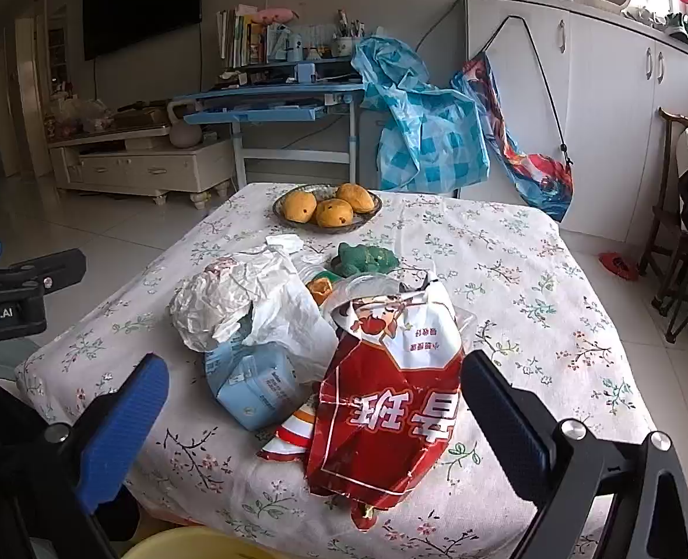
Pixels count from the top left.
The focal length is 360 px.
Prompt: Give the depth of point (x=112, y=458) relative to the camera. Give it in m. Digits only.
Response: 0.066

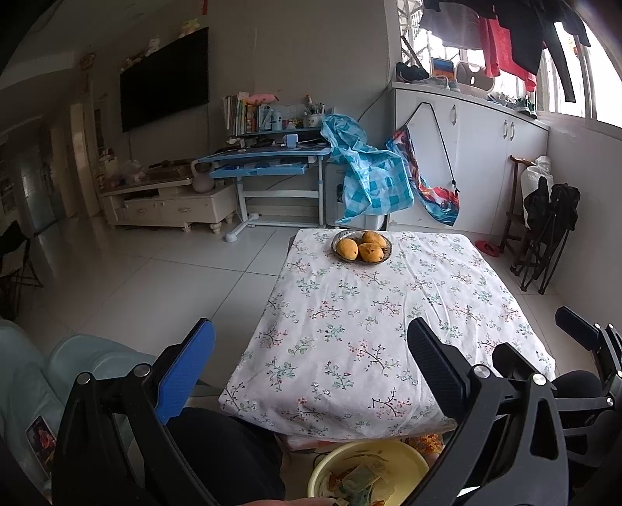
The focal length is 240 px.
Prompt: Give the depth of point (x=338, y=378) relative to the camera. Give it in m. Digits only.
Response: 0.292

